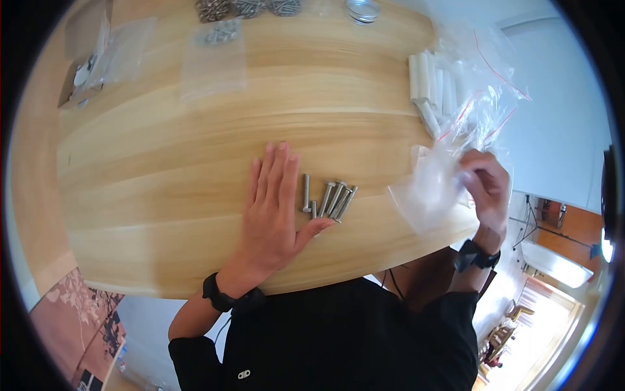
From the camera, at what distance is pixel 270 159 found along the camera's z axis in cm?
27.3

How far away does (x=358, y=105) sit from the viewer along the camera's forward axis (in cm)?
28.8

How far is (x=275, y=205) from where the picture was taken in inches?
9.88

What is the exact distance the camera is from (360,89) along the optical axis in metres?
0.283

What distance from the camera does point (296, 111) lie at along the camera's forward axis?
0.272 meters

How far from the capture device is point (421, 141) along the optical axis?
1.079ft

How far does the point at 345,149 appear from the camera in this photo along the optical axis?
300 millimetres

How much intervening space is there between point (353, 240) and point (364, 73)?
11.30 inches

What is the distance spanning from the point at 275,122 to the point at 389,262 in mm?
330

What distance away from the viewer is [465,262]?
25.4 centimetres

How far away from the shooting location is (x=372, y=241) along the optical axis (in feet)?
1.129

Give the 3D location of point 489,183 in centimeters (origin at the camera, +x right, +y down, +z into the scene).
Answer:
(22.9, -1.6, 18.1)

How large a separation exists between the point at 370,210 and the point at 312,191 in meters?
0.110

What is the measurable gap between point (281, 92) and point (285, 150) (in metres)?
0.090

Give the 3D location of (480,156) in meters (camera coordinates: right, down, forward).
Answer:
(0.198, -0.045, 0.169)

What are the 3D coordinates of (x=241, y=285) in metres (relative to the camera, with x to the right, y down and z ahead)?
(-0.097, 0.125, 0.245)
